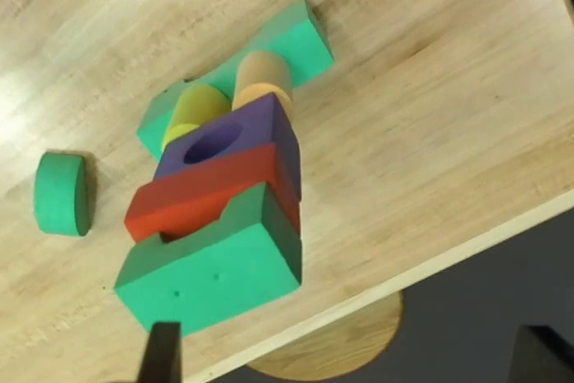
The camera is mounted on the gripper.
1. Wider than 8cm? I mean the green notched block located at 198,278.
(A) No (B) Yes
A
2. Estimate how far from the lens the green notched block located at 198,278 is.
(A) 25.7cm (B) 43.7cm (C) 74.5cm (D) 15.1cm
A
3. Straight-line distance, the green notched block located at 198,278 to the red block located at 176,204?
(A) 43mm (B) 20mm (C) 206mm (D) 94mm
A
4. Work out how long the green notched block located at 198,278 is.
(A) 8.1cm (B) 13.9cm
A
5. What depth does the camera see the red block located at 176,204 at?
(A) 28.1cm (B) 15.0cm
A
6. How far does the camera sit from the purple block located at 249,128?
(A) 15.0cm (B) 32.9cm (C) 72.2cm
B
